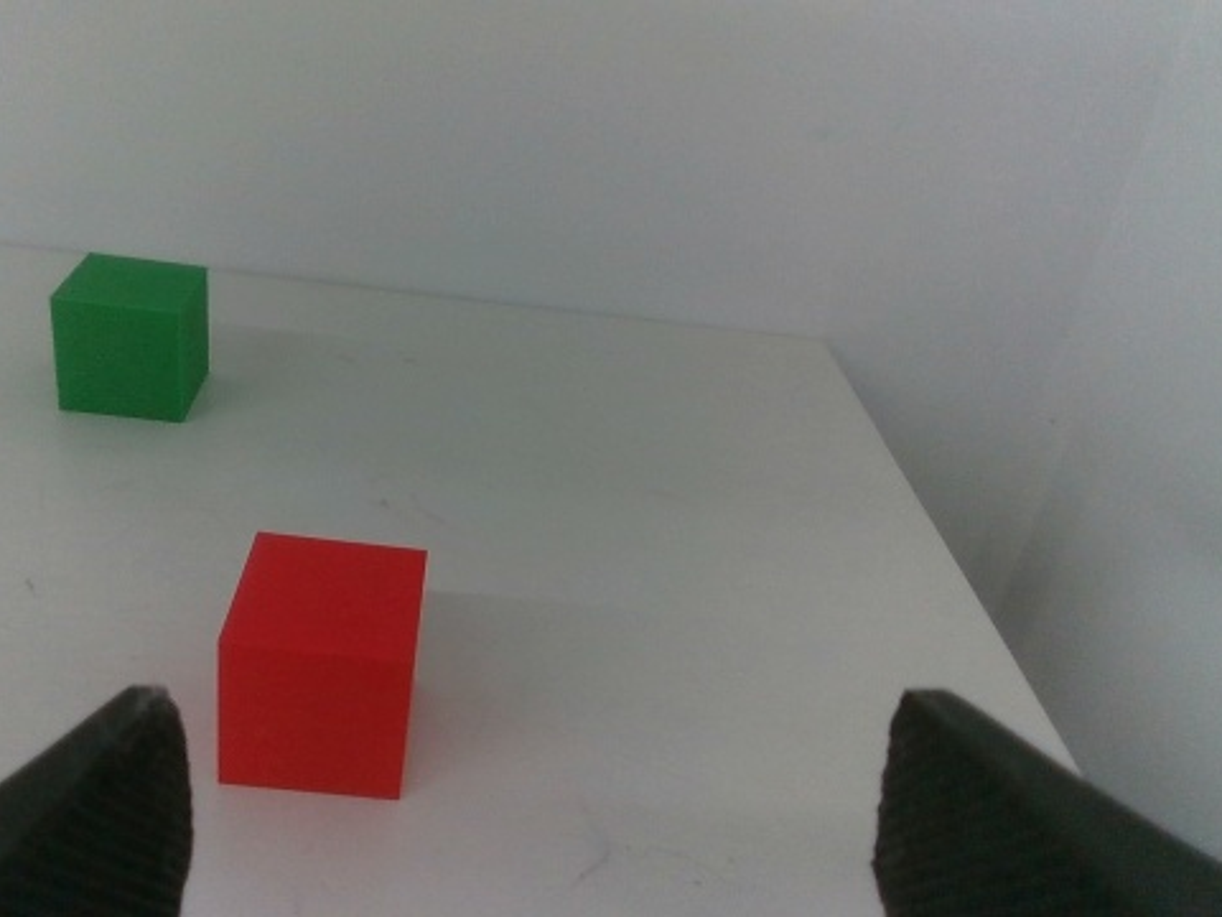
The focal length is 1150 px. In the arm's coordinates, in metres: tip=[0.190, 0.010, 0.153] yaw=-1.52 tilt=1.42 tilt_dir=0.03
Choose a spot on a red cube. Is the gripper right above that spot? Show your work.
Red cube: at (324, 666)
Where the gripper would land: below the image
Gap right in the image ≈ -0.033 m
Gap up in the image ≈ 0.145 m
Image right, in the arm's axes = (cos(yaw), sin(yaw)) = (cos(-1.52), sin(-1.52)) = (0.051, -0.999)
Image up, in the arm's axes = (-sin(yaw), cos(yaw)) = (0.999, 0.051)
Move = gap right * image right + gap up * image up = -0.033 * (0.051, -0.999) + 0.145 * (0.999, 0.051) = (0.143, 0.040) m
Goal = tip + move = (0.190, 0.010) + (0.143, 0.040) = (0.333, 0.050) m
Length of the move = sqrt(0.143^2 + 0.040^2) = 0.148 m
Lined up (within 0.02 m)? 0.148 >= 0.02, so no
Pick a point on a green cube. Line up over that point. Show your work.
Green cube: at (131, 332)
Where the gripper would land: below the image
Gap right in the image ≈ -0.137 m
Gap up in the image ≈ 0.347 m
Image right, in the arm's axes = (cos(yaw), sin(yaw)) = (cos(-1.52), sin(-1.52)) = (0.051, -0.999)
Image up, in the arm's axes = (-sin(yaw), cos(yaw)) = (0.999, 0.051)
Move = gap right * image right + gap up * image up = -0.137 * (0.051, -0.999) + 0.347 * (0.999, 0.051) = (0.340, 0.155) m
Goal = tip + move = (0.190, 0.010) + (0.340, 0.155) = (0.530, 0.165) m
Length of the move = sqrt(0.340^2 + 0.155^2) = 0.374 m
Lined up already (within 0.02 m)? 0.374 >= 0.02, so no
